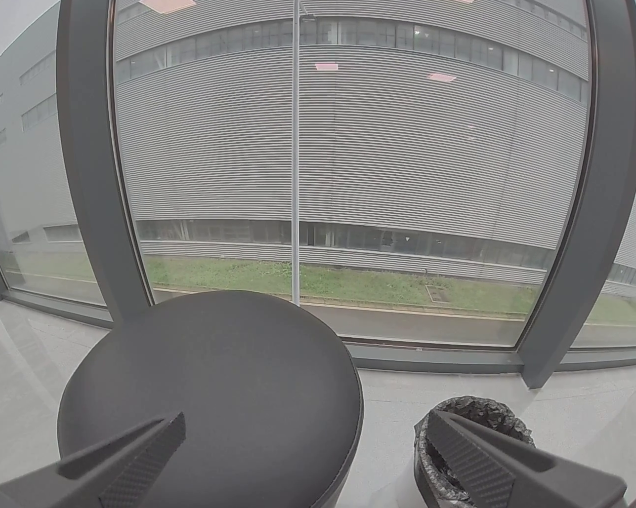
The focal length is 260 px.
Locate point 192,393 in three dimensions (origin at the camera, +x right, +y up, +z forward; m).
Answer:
(-0.104, -0.114, 0.179)

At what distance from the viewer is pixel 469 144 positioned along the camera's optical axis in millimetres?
590

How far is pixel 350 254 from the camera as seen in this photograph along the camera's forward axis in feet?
2.413

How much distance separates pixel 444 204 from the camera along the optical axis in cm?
65.4

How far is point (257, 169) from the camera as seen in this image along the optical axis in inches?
26.22

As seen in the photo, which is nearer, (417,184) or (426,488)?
(426,488)

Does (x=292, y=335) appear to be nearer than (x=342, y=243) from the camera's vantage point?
Yes

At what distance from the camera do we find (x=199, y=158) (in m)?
0.664

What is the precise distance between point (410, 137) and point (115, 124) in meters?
0.846

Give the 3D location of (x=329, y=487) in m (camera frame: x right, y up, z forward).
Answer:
(0.010, -0.155, 0.130)

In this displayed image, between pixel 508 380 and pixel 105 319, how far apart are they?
155.4 cm

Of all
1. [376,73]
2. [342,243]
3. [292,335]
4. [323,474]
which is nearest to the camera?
[323,474]

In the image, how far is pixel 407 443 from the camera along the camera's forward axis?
529 mm

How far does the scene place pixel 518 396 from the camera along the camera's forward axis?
2.098 feet

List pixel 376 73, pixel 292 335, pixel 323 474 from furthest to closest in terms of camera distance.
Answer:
pixel 376 73, pixel 292 335, pixel 323 474

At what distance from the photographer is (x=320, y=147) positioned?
635mm

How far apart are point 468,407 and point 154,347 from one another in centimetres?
52.0

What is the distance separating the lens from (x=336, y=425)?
0.171 metres

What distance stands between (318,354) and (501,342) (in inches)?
35.25

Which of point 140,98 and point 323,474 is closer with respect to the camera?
point 323,474

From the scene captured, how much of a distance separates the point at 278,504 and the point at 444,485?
313 mm

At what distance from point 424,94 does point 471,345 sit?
2.627ft

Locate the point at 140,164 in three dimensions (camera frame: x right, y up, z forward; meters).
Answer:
(-0.539, 0.291, 0.676)
